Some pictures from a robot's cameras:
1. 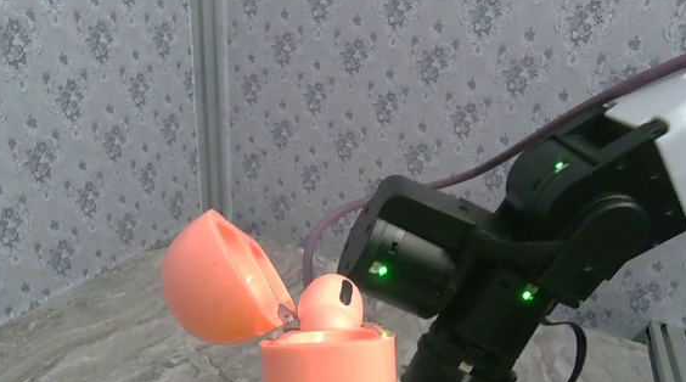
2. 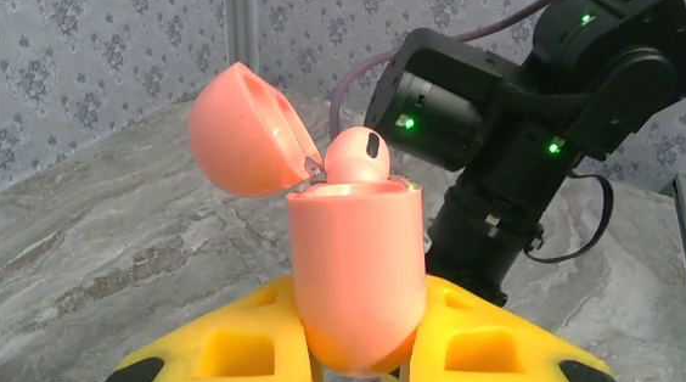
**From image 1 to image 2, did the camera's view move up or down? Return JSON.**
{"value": "down"}

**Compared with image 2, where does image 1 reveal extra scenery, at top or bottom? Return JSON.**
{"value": "top"}

